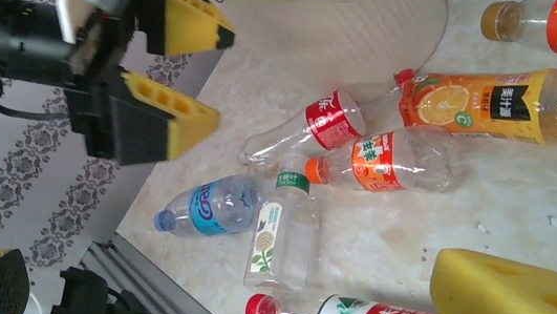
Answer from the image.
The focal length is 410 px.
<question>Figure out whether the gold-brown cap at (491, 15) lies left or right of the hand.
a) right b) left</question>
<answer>a) right</answer>
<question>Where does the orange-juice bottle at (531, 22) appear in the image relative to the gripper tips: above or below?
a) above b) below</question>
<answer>a) above</answer>
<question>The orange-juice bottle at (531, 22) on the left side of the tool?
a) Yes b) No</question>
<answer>b) No</answer>
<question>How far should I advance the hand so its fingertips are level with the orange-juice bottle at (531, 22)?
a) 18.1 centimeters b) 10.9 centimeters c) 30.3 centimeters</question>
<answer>c) 30.3 centimeters</answer>
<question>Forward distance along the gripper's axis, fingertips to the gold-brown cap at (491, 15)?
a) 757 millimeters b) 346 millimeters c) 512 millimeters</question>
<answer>b) 346 millimeters</answer>
